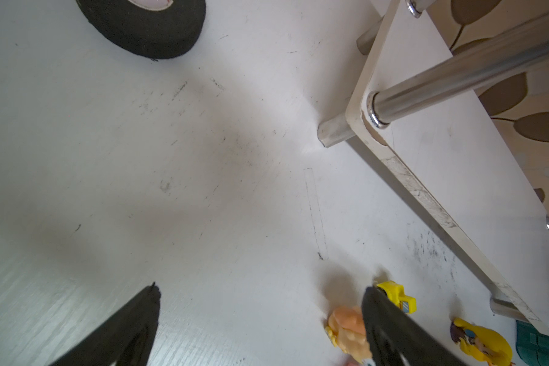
Operator: Is the gripper going to be short of the yellow duck @ (482,343) even after moving 0.2 metres in the direction it points? Yes or no?
Robot: no
Operator: For alignment with the yellow duck @ (482,343), how much vertical motion in the tool frame does the gripper need, in m? Number only. Count up as positive.
Robot: -0.23
Operator: how far is the yellow duck @ (482,343) off the gripper centerline, left or right, in m? Number only. Use signs: + is right.
Robot: 0.31
